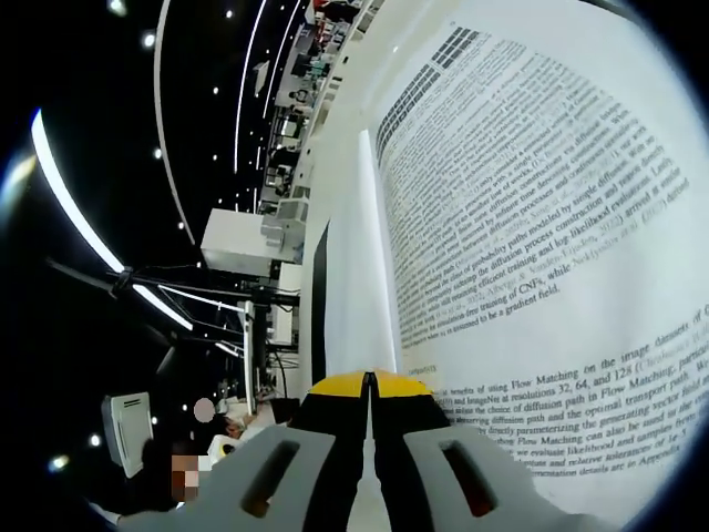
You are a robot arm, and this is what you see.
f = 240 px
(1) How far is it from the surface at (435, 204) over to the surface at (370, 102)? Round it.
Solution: 26cm
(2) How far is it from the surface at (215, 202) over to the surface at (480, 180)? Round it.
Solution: 543cm
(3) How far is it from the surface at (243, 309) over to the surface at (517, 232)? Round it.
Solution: 55cm
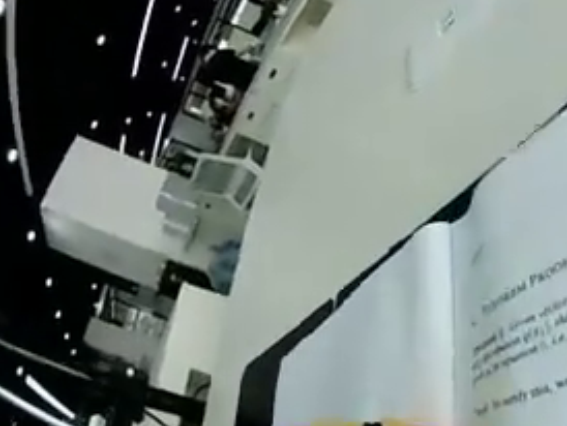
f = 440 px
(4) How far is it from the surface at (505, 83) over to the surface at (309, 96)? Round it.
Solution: 46cm
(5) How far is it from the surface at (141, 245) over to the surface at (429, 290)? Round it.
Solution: 435cm
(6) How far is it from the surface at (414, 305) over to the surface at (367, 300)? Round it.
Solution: 5cm
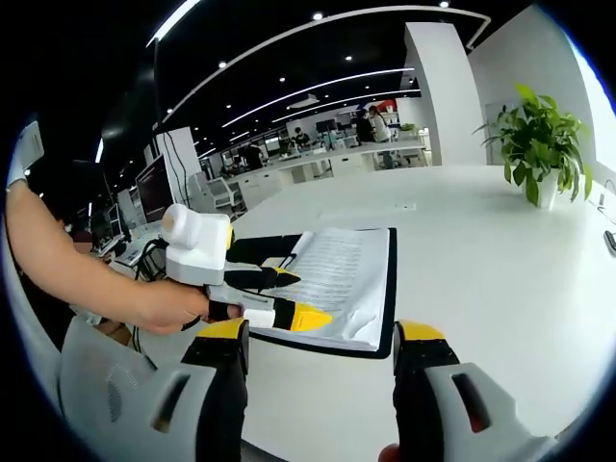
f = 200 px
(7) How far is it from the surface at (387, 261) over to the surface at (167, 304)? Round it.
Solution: 33cm
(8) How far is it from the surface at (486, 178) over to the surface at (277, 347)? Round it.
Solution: 95cm
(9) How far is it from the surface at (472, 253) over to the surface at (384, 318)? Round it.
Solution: 22cm
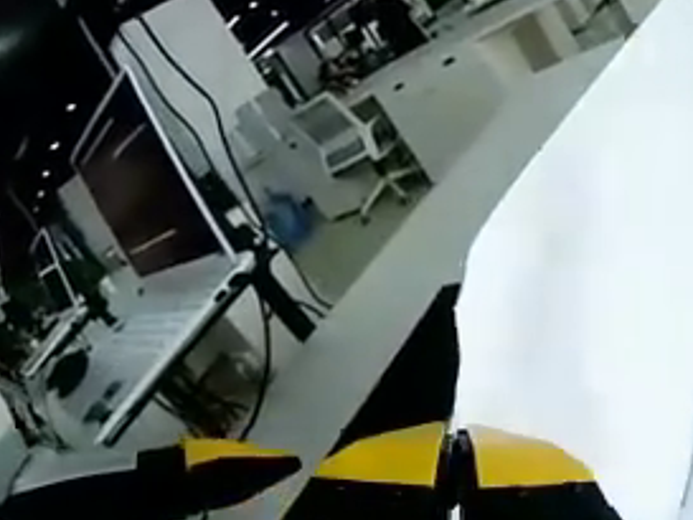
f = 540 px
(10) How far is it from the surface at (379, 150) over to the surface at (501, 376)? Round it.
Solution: 312cm
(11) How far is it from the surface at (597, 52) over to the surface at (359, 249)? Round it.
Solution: 228cm
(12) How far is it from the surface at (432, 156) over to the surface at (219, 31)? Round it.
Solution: 280cm
